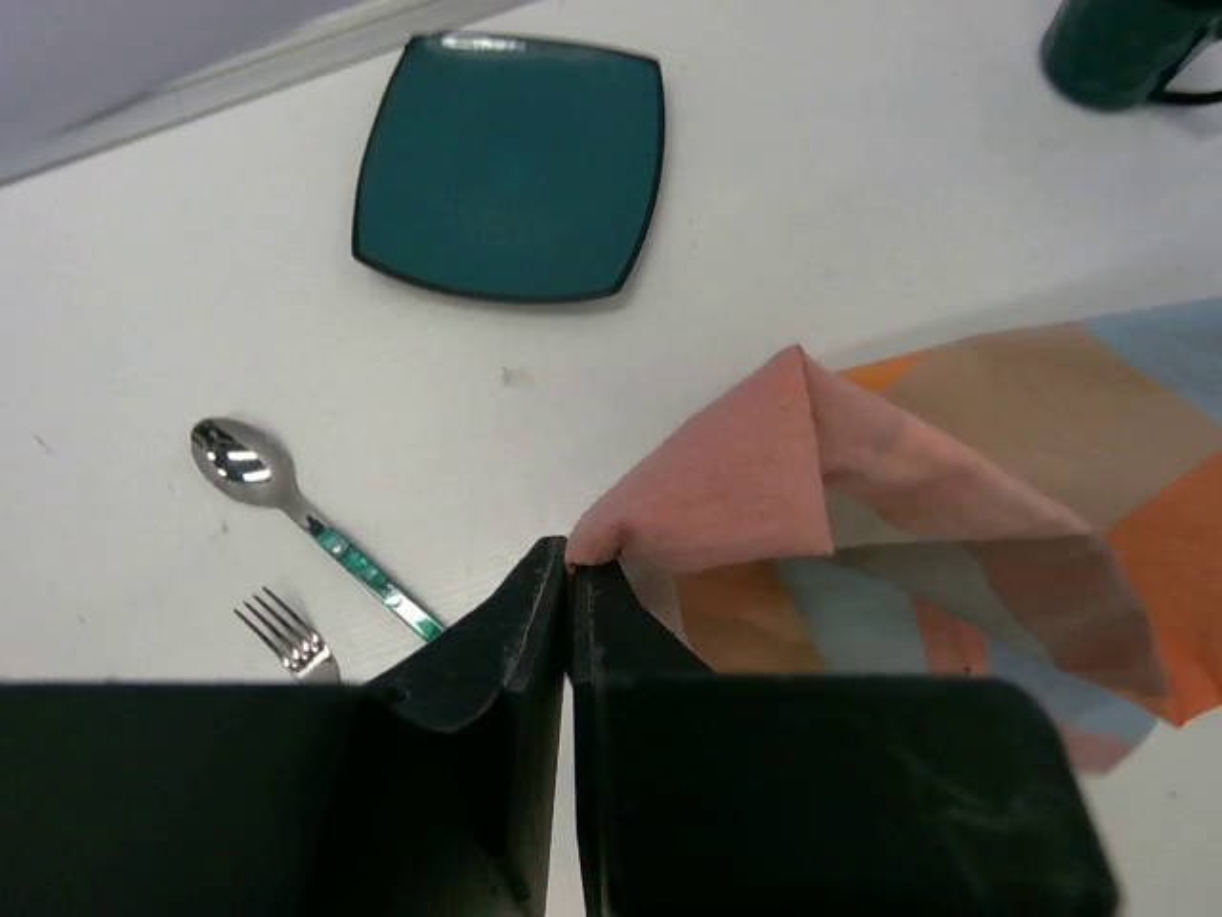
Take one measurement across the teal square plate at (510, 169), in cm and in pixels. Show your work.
Real size ≈ 18.5 cm
Opposite edges: (368, 147), (657, 188)
Size in pixels = √((657 − 368)² + (188 − 147)²) = 292 px
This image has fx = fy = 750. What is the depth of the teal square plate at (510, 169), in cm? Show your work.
Distance = focal length × real size ÷ size in pixels = 750 × 18.5 ÷ 292 = 47.5 cm
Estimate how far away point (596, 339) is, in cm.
45.3
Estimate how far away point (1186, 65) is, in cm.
47.8
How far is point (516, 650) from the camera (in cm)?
8.9
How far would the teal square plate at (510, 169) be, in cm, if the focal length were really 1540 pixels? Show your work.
Distance = focal length × real size ÷ size in pixels = 1540 × 18.5 ÷ 292 = 97.6 cm
